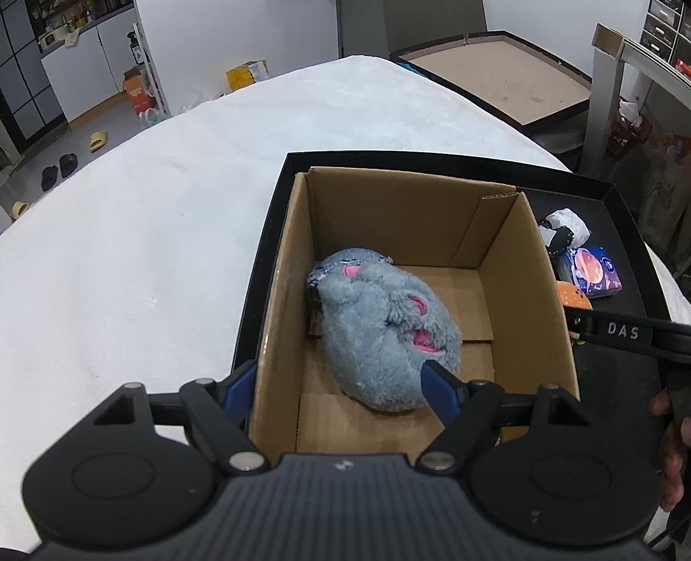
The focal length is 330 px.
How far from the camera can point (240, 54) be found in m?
1.113

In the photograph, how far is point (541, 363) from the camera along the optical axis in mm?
152

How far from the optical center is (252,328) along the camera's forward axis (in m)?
0.224

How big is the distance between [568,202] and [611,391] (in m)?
0.218

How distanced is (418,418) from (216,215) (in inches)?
10.86

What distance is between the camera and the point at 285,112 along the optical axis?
44.1 cm

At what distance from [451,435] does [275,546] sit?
0.046 m

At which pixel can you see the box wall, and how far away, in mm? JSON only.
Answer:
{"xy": [537, 302], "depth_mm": 165}

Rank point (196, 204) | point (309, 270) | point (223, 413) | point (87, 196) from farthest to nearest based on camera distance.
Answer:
point (87, 196) > point (196, 204) > point (309, 270) > point (223, 413)

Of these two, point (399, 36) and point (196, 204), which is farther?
point (399, 36)

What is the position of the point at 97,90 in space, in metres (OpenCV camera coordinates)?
(-1.787, -1.389, 1.540)

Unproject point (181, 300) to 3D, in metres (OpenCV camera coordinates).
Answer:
(-0.145, 0.018, 0.265)

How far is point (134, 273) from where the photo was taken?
0.286m

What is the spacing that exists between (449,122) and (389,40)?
14.36 inches

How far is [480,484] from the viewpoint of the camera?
48 millimetres

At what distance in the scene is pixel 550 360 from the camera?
14.5cm

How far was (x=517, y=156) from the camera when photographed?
1.176 ft

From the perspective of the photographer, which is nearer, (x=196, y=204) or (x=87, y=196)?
(x=196, y=204)
